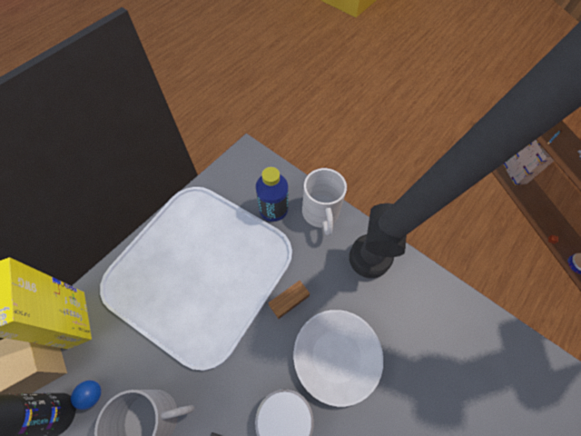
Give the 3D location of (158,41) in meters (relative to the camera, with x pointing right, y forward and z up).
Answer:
(-0.802, 2.037, 1.072)

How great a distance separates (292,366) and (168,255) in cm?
30.1

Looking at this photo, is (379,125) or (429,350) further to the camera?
(379,125)

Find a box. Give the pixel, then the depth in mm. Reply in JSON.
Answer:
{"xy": [41, 308], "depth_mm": 465}

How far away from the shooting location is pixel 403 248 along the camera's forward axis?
0.48 metres

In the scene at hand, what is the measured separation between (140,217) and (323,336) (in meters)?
0.90

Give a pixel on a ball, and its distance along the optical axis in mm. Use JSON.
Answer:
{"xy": [85, 394], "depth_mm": 496}

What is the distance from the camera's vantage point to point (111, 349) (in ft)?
1.84

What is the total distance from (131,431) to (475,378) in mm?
543

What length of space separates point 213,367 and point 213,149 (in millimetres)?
1300

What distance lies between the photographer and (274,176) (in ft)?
1.86

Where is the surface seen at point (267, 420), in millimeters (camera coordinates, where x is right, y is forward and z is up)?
(-33, 485, -292)

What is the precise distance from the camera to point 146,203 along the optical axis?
118.9 centimetres

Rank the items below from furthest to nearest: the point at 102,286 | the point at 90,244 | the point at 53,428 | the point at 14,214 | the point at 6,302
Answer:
the point at 90,244 > the point at 14,214 > the point at 102,286 > the point at 53,428 > the point at 6,302

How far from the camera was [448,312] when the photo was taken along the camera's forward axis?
0.59 metres

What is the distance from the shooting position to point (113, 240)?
1.16m

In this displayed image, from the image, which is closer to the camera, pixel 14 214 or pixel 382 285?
pixel 382 285

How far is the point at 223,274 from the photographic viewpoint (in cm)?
61.5

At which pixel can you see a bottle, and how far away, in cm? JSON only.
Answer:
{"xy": [272, 194], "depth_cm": 58.5}

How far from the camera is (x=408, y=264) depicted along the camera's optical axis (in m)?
0.63
